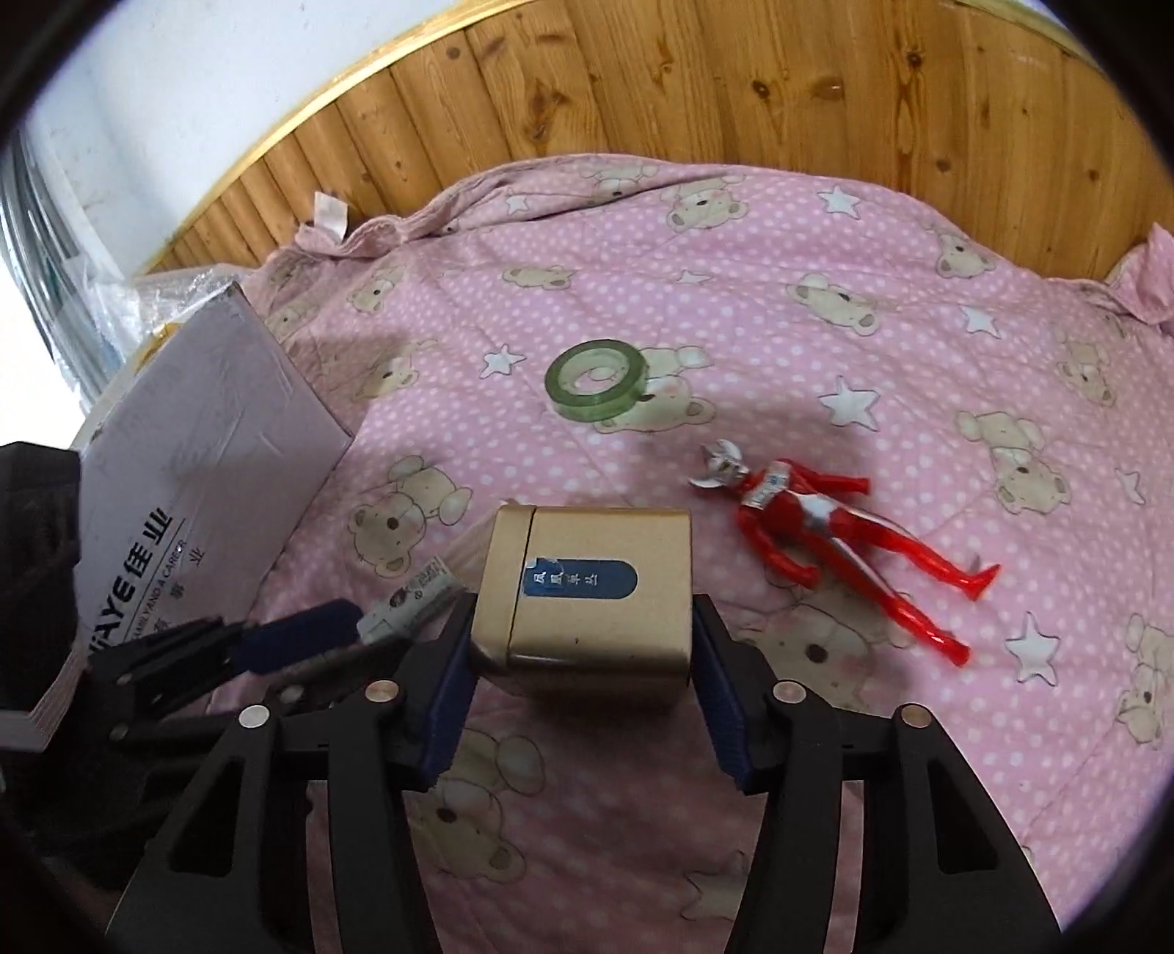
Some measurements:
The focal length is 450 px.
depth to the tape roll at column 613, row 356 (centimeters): 21.2
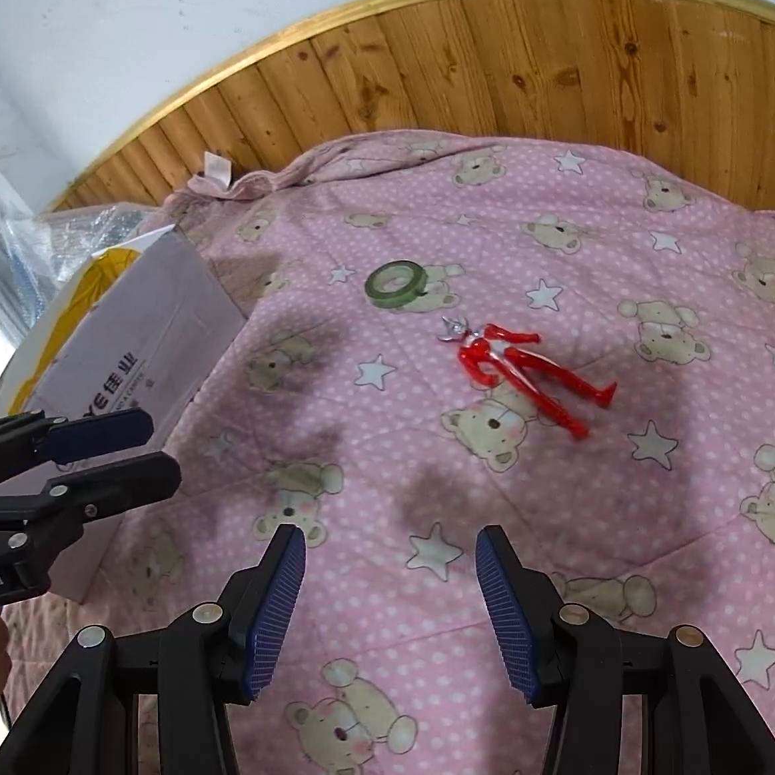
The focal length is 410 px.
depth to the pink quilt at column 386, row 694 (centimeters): 16.6
